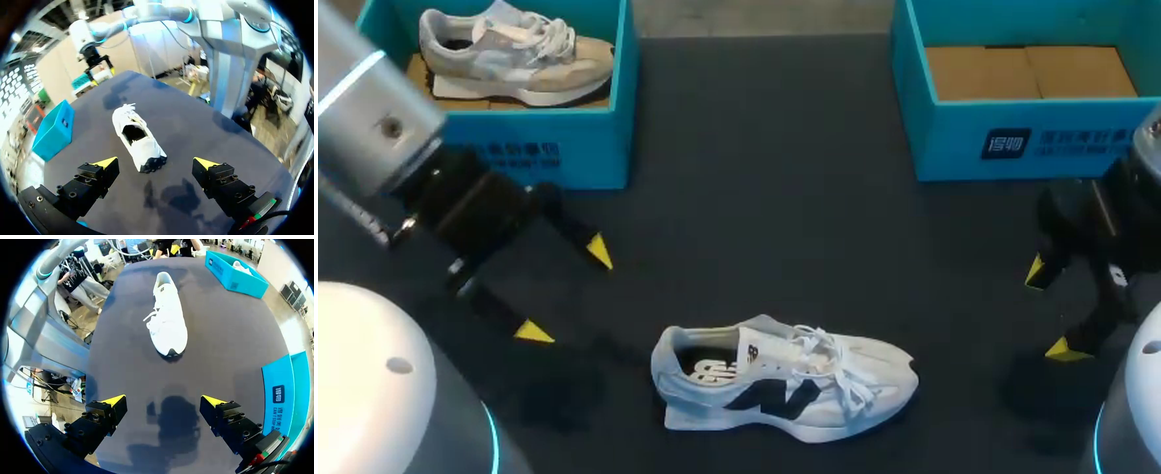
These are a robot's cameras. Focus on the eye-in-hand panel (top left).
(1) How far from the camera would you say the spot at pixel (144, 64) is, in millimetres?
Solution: 2139mm
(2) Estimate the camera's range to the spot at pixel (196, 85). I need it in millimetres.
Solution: 1995mm
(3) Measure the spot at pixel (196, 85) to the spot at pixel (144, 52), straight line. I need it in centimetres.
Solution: 136.0cm
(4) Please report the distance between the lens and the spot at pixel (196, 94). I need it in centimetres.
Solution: 177.9cm
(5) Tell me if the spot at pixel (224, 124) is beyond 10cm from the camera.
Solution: yes
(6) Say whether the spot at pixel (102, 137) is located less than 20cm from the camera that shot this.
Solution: no
